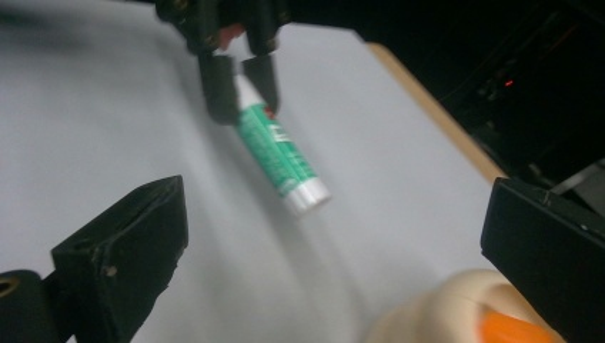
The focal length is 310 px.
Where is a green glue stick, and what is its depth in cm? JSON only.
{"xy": [303, 192], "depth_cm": 16.7}
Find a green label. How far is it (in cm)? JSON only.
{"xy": [274, 150], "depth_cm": 17.5}
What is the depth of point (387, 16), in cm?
147.0
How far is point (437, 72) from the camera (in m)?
1.47
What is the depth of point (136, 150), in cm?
24.8
